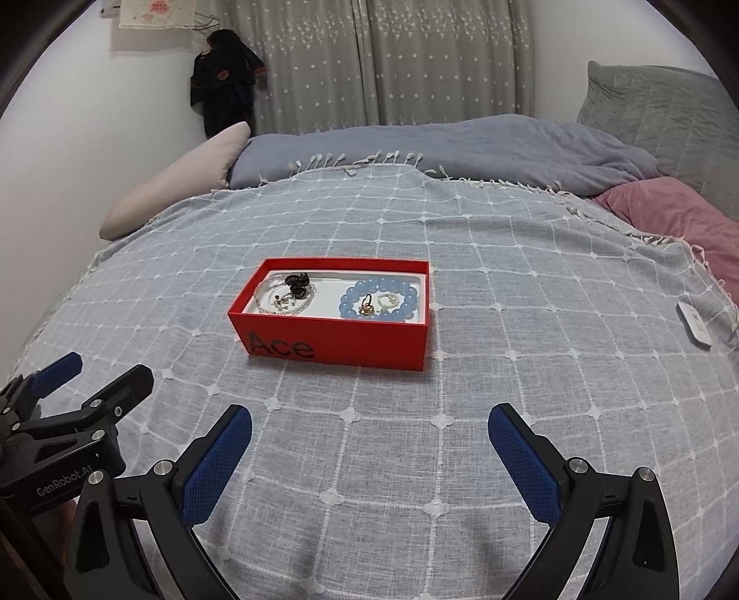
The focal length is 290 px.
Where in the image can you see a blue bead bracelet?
(379, 297)

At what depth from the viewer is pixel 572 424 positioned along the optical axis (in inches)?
7.26

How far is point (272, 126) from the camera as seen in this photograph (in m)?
1.807

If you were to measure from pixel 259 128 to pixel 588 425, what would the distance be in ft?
8.576

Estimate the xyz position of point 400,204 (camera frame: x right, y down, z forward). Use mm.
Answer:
(59, -238, 527)

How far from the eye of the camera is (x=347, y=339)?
0.233 meters

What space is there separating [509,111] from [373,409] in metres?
2.430

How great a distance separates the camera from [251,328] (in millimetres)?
244

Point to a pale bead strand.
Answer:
(284, 304)

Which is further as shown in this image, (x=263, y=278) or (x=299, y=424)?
(x=263, y=278)

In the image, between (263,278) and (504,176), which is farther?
(504,176)

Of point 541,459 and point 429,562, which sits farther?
point 429,562

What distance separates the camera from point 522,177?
1.962 feet

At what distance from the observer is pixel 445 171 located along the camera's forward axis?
627 millimetres

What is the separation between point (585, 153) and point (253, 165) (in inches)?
44.61

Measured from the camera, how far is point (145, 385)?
4.71 inches

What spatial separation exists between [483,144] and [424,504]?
106.2cm

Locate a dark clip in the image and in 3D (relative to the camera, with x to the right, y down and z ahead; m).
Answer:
(298, 283), at (-0.072, -0.042, 0.275)

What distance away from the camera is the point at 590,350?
0.770ft

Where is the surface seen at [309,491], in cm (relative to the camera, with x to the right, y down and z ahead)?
(-4.4, 12.0, 17.7)
